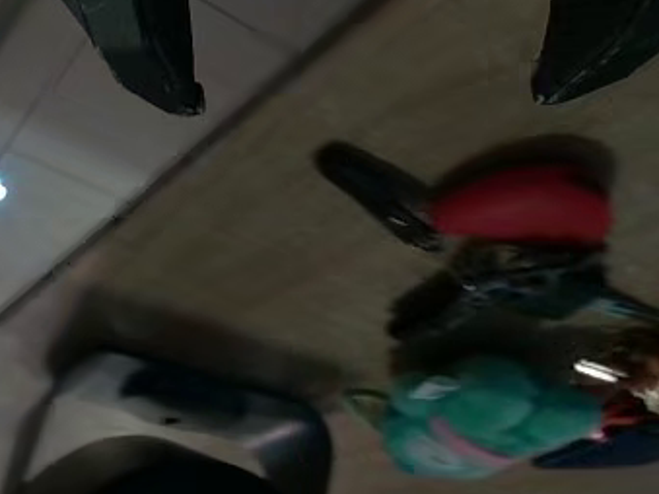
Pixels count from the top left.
Q: 0.4 m: is pixel (265, 164) farther than that from the camera?
A: no
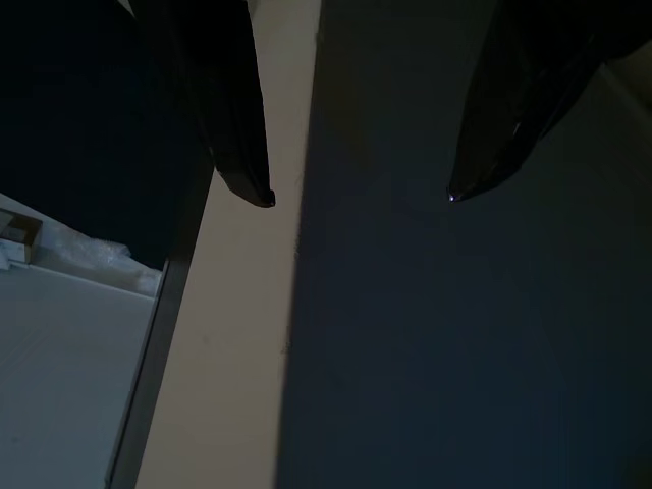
Q: 0.2 m: is pixel (198, 106) farther than that from the camera?
A: no
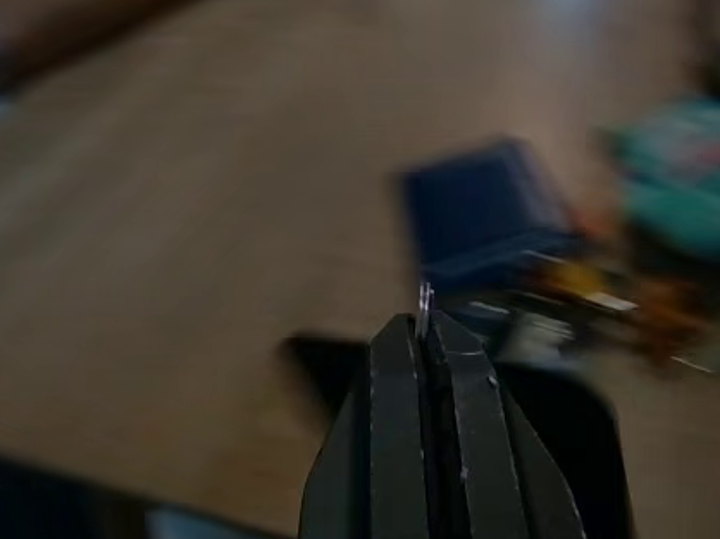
Q: 0.1 m: is pixel (615, 293) farther than that from the camera?
A: yes
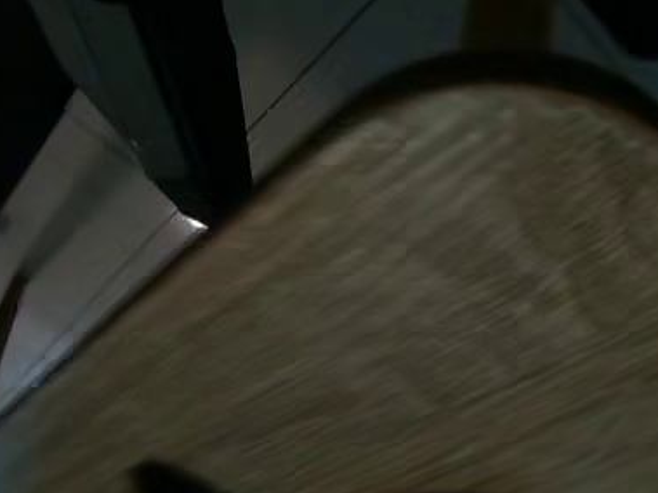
Q: 0.16 m: is pixel (278, 306) farther than that from the camera?
A: no
